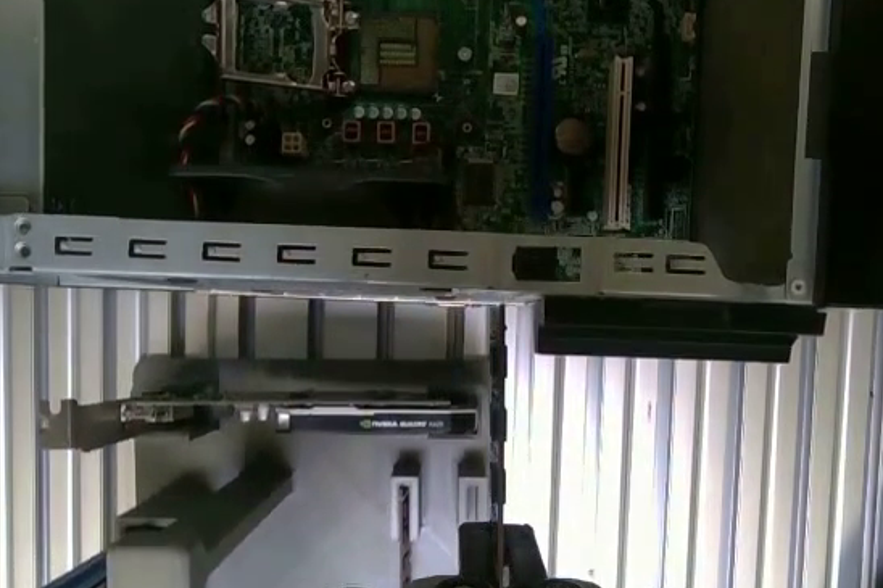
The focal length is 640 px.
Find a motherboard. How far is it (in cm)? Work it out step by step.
Location: (480, 94)
Endpoints: (221, 81), (695, 96)
Size in the image = sqrt((695 - 221)^2 + (96 - 81)^2) = 474 px
Actual size ≈ 24.8 cm
Depth = focal length * actual size / size in the image = 640 * 24.8 / 474 = 33.5 cm
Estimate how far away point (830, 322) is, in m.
0.354
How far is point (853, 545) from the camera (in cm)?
36.2
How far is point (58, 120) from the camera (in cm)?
20.7
